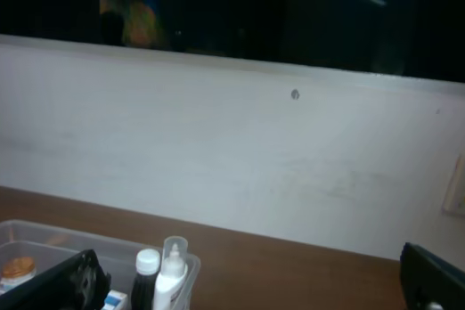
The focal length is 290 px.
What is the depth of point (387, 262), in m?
0.641
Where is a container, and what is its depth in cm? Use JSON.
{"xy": [16, 239], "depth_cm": 45.9}
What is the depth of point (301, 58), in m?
0.590
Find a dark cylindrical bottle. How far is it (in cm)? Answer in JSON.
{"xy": [149, 255], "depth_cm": 38.7}
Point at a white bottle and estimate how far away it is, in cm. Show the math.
Pixel: (171, 279)
Edge pixels: (157, 276), (183, 282)
Apparent size = √((183 − 157)² + (282 − 276)²) = 27 px
True size ≈ 3.6 cm
Depth = focal length × true size / apparent size = 290 × 3.6 / 27 = 38.7 cm
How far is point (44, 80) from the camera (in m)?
0.697
